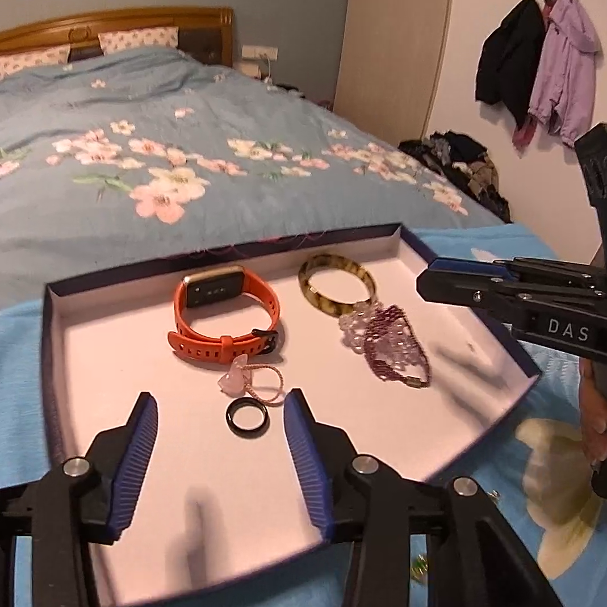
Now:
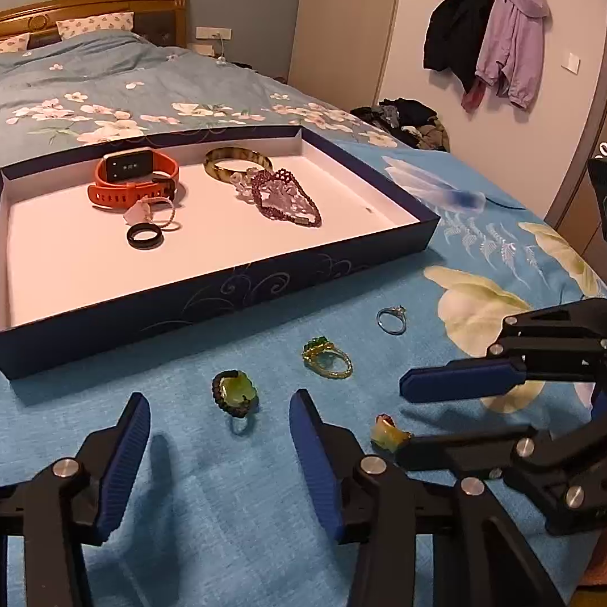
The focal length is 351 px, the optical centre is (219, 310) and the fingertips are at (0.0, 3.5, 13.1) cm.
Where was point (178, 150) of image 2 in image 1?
[270, 260]
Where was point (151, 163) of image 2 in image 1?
[241, 287]
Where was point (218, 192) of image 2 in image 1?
[320, 329]
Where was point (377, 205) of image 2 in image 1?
[479, 341]
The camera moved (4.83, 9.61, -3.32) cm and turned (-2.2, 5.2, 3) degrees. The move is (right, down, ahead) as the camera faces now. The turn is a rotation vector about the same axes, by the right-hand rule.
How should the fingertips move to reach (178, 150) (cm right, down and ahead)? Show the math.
Match in image 1: (270, 260)
Lens distortion: too large to triangulate
Depth ≈ 28.9 cm
Right of the camera ≈ -3.7 cm
Down from the camera ≈ -14.3 cm
From the fingertips = (right, down, depth) - fingertips = (-3.7, -14.3, 28.9) - (0.0, 3.5, 13.1) = (-3.7, -17.8, 15.8) cm
Would closing now pinch that exact spot? no
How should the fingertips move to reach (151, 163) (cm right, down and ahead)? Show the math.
Match in image 1: (241, 287)
Lens distortion: too large to triangulate
Depth ≈ 26.8 cm
Right of the camera ≈ -5.7 cm
Down from the camera ≈ -12.1 cm
From the fingertips = (right, down, depth) - fingertips = (-5.7, -12.1, 26.8) - (0.0, 3.5, 13.1) = (-5.7, -15.6, 13.7) cm
Would closing now pinch that exact spot? no
